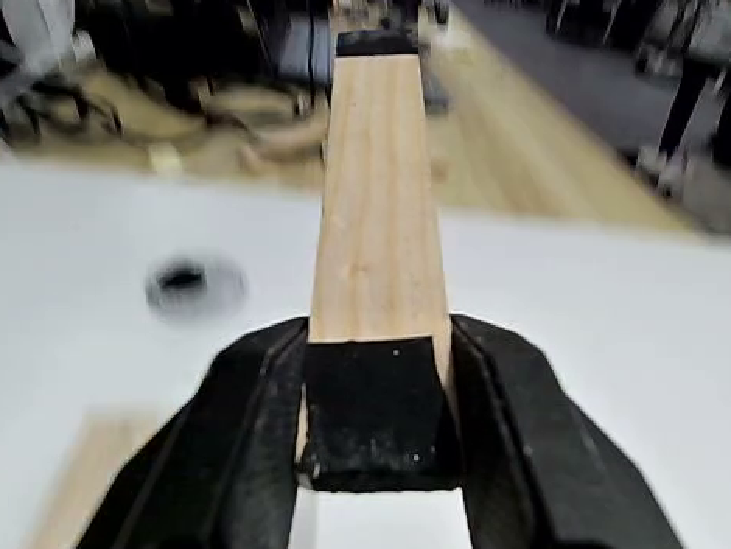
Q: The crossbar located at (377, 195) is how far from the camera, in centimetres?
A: 12.5 centimetres
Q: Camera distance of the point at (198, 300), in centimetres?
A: 28.0 centimetres
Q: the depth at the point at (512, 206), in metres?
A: 0.452 metres
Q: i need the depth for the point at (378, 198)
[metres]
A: 0.124 metres
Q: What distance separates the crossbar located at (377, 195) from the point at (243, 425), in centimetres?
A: 7.7 centimetres
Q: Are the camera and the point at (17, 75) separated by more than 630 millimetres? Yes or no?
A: no
